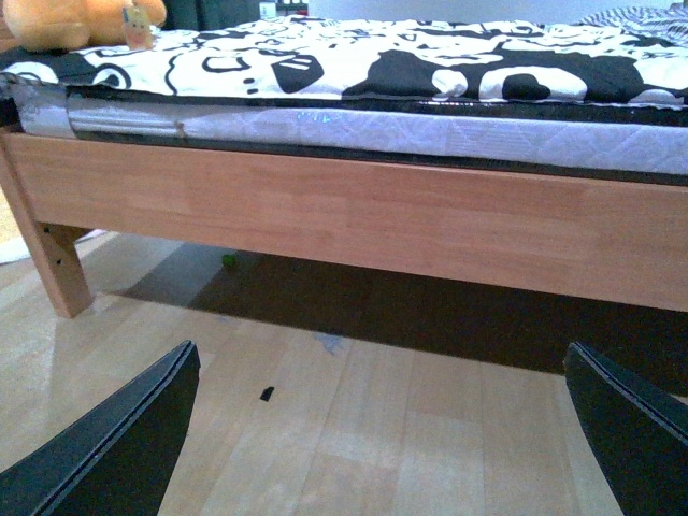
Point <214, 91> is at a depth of 63.3 centimetres.
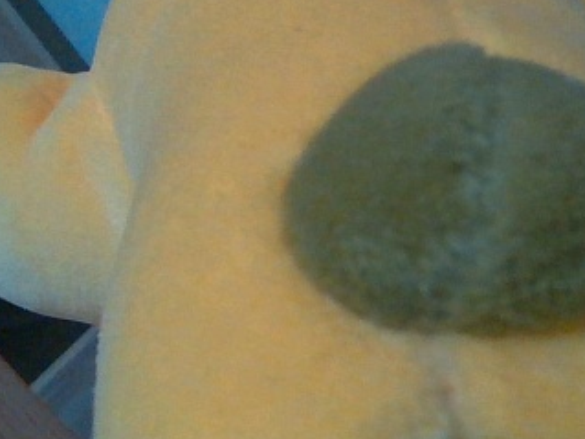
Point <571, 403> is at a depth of 6.3 centimetres.
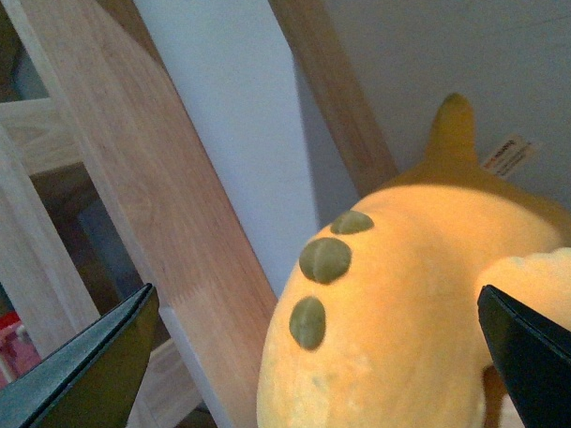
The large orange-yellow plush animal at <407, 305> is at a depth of 12.0 centimetres.
